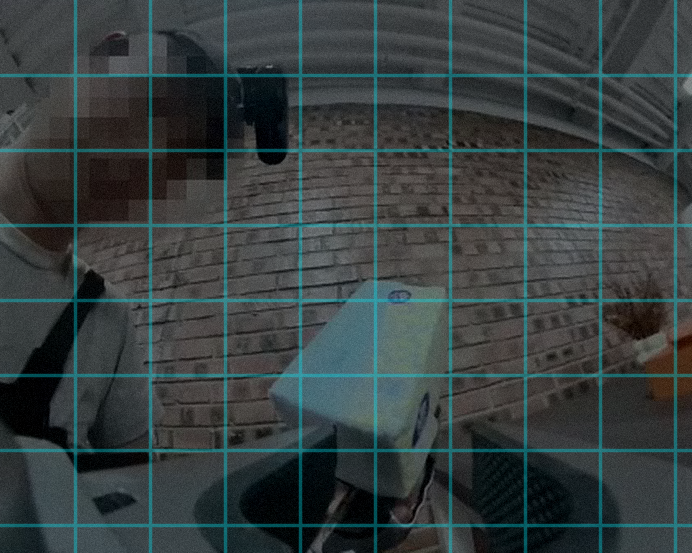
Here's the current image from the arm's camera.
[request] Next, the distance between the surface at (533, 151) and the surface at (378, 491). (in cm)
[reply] 164.8 centimetres
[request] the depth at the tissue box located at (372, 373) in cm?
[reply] 11.0 centimetres
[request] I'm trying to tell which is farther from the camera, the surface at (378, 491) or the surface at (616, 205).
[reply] The surface at (616, 205)
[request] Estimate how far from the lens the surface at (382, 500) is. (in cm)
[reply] 11.7 centimetres
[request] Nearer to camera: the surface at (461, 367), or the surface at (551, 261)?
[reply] The surface at (461, 367)
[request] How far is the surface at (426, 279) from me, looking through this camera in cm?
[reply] 68.1 centimetres
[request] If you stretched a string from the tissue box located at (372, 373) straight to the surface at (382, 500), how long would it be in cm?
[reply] 9.3 centimetres
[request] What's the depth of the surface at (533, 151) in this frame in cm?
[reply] 109.4 centimetres
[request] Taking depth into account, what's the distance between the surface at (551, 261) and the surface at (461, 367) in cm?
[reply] 55.0 centimetres
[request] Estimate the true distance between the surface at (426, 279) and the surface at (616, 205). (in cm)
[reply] 137.4 centimetres
